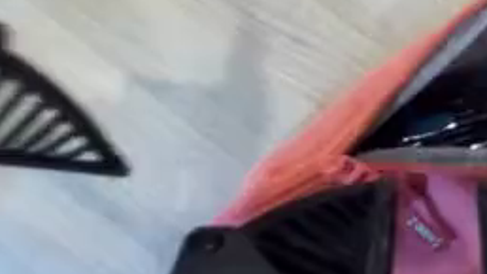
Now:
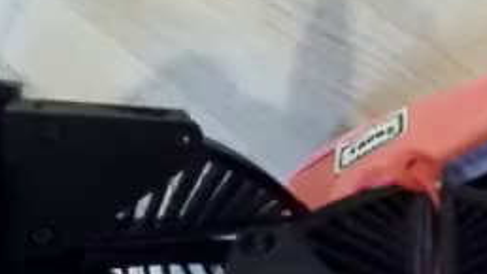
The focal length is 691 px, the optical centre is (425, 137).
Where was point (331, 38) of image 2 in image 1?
[292, 38]
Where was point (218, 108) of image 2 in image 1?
[185, 108]
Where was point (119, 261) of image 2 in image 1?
moved
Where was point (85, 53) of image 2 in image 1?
[48, 48]
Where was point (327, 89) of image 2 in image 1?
[290, 88]
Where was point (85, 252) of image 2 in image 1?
moved
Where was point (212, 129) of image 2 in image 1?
[175, 124]
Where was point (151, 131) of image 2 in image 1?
moved
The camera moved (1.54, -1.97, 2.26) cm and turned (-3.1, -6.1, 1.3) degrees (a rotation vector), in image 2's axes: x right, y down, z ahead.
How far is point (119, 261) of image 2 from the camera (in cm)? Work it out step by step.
Same point in image 1: it moved, so can't triangulate
Depth by eye ≈ 19.0 cm
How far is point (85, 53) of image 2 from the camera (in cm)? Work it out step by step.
Same point in image 1: (48, 48)
Lens distortion: small
Without the rotation = (48, 48) rotated by (3.1, 6.1, -1.3) degrees = (134, 23)
Disparity in x = 134 - 85 = 49 px
Pixels from centre = 134 - 425 = -291 px
Depth = (focal length · move right - pixels from centre · move ahead) / disparity = (691 · 1.54 - (-291) · 2.26) / 49 = (1064.14 - (-657.66)) / 49 = 1721.8 / 49 = 35.1 cm
